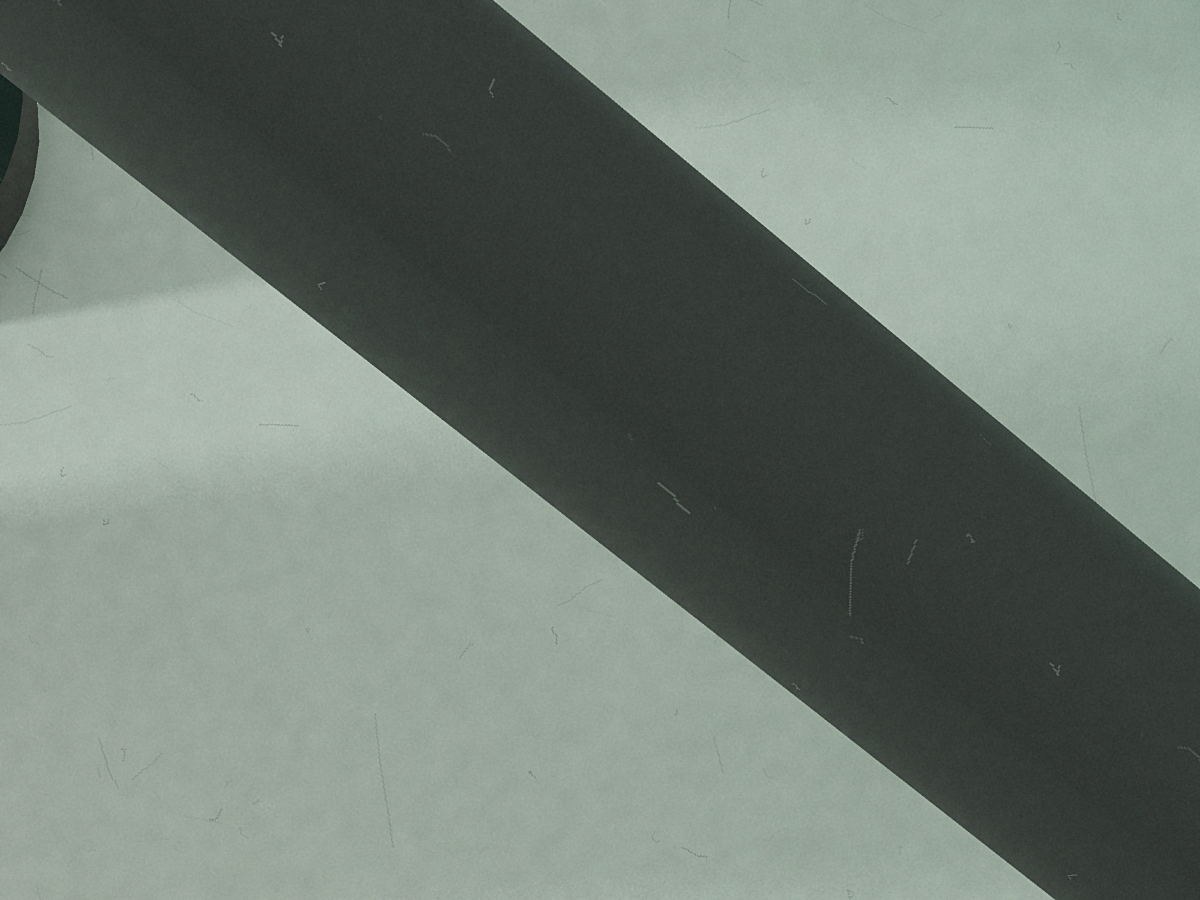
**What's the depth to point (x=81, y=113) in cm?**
59.8 cm

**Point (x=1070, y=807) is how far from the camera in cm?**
65.1 cm

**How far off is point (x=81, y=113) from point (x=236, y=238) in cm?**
2.8 cm

